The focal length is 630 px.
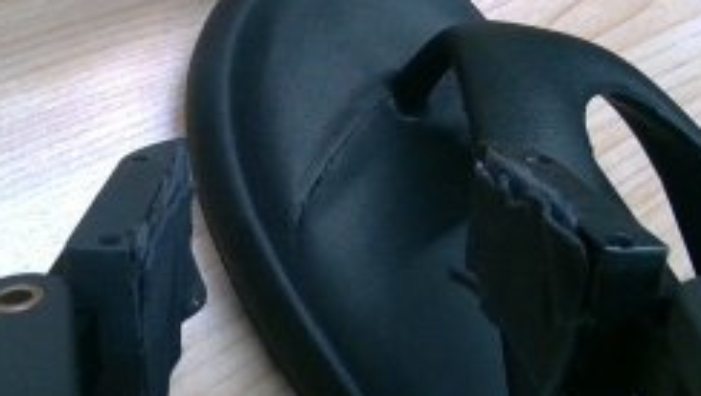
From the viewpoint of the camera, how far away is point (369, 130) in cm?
17.6

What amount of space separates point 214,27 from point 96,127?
1.66 inches

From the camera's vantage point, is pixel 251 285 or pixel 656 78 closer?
pixel 251 285

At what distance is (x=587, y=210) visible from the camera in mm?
85

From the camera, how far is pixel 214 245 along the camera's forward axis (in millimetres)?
163

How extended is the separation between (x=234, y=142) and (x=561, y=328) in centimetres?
9.8

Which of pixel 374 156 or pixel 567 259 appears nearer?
pixel 567 259

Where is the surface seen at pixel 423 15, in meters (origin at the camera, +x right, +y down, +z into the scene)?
(0.022, -0.056, 0.194)

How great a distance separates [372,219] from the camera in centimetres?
16.7

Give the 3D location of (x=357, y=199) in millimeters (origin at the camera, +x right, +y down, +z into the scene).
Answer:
(1, 0, 167)

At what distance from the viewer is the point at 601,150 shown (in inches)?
9.08

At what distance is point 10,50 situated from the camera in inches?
6.19

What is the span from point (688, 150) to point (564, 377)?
9.8 cm

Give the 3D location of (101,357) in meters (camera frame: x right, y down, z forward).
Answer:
(-0.031, 0.020, 0.076)

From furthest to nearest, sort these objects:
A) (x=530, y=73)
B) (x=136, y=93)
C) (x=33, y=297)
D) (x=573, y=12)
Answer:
(x=573, y=12) > (x=136, y=93) > (x=530, y=73) > (x=33, y=297)

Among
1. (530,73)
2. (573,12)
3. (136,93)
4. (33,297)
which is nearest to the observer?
(33,297)

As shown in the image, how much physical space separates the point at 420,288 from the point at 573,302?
0.277 feet

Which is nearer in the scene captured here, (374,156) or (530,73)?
(530,73)

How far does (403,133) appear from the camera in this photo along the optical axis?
0.179m

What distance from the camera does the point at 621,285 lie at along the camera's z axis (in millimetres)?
78

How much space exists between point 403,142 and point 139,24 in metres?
0.084

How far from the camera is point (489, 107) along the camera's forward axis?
0.143 metres

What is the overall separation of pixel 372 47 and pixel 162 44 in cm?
6.1
